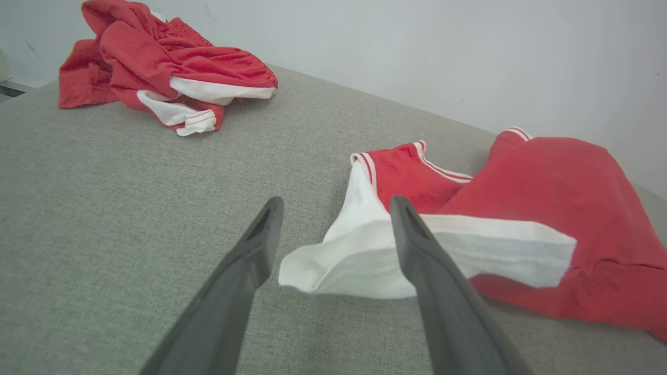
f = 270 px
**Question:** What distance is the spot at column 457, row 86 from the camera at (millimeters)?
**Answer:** 607 millimeters.

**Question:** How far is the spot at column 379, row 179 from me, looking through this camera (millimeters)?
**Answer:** 214 millimeters.

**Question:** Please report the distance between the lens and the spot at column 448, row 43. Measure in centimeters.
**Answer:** 56 centimeters.

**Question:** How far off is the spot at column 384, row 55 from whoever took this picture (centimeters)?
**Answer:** 58 centimeters.

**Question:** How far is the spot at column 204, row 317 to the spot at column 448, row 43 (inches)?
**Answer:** 26 inches.

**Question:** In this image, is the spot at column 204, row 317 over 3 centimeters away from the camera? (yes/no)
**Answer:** Yes.

